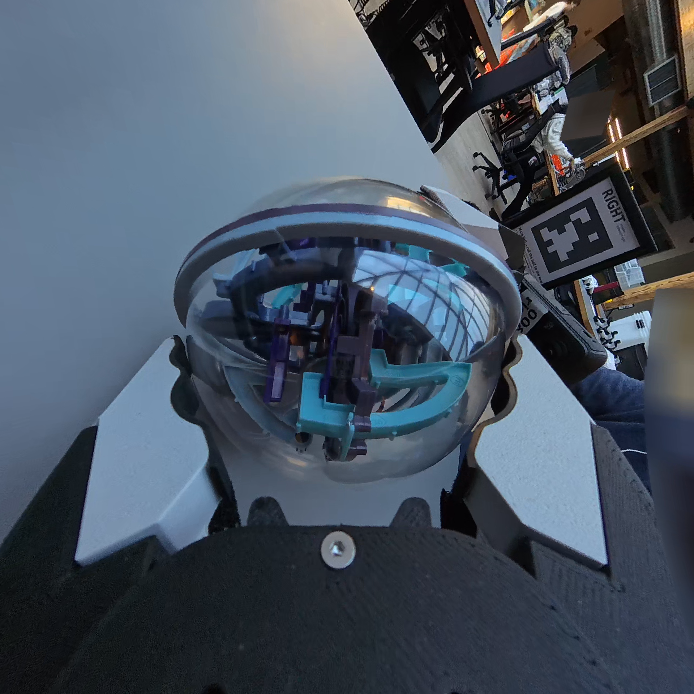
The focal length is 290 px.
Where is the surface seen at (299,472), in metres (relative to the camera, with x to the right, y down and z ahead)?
(-0.023, 0.060, 0.138)

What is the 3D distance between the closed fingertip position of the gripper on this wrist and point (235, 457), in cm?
13.0

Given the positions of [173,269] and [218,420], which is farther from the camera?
[173,269]

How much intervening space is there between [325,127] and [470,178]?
4.12 meters

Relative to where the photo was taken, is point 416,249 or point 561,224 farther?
point 561,224

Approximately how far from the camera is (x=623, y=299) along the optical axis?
4.58 metres

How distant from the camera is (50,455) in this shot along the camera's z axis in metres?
0.14

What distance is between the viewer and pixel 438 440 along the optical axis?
0.409 ft

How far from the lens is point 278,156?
29.9 cm

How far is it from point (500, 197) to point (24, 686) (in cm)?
566.3

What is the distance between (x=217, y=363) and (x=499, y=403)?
0.340 ft

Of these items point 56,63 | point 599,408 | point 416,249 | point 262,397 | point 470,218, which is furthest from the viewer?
point 599,408

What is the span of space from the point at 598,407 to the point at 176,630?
0.54 m

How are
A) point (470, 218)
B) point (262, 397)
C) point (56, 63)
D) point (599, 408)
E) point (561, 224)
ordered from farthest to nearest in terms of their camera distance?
point (561, 224)
point (599, 408)
point (56, 63)
point (470, 218)
point (262, 397)

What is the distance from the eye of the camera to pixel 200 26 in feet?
0.87

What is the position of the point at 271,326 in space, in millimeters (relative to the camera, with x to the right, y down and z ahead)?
(-27, -7, 105)

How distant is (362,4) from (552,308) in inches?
123.70

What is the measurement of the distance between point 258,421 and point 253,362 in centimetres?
2.7

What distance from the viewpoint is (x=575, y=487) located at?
6.3cm

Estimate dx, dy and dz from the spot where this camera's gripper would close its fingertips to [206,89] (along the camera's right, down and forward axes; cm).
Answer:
(-12.2, -21.1, 10.2)

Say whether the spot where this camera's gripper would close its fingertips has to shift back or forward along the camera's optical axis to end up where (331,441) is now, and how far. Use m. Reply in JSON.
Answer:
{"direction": "back", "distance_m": 0.035}

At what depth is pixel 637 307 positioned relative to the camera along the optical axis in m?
4.88

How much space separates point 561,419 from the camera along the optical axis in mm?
79

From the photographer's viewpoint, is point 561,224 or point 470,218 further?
point 561,224

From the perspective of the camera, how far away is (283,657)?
40 mm

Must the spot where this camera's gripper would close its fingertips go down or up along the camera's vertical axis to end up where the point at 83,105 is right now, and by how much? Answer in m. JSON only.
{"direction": "up", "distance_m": 0.140}

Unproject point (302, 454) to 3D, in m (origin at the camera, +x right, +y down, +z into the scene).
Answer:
(-0.020, 0.048, 0.129)
